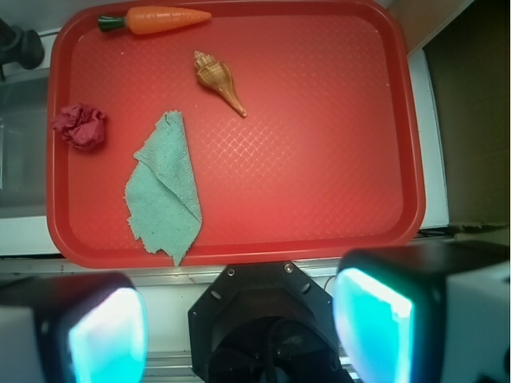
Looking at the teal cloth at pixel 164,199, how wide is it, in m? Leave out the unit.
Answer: 0.078
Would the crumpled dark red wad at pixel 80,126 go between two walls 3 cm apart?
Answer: No
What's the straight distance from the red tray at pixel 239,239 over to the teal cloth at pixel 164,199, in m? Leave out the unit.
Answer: 0.091
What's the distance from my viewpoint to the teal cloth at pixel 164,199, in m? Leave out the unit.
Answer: 0.277
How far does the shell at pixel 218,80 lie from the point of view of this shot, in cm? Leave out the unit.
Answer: 26.7
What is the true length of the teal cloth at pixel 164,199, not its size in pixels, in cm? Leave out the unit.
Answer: 13.7
